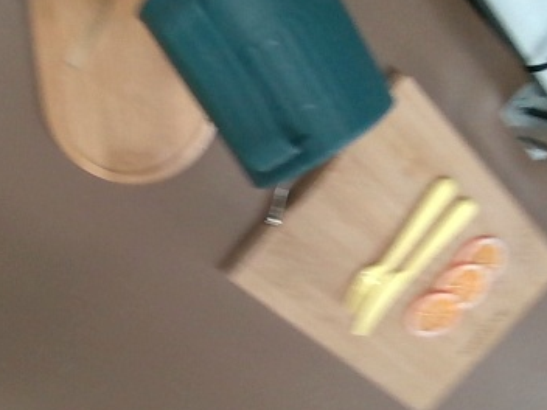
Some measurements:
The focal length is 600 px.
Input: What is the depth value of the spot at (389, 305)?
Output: about 63.1 cm
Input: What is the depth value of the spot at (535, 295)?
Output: about 71.4 cm
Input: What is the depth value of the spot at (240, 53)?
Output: about 23.0 cm
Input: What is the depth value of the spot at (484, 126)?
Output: about 61.6 cm
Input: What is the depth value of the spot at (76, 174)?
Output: about 47.7 cm
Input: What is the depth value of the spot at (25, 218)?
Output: about 47.2 cm
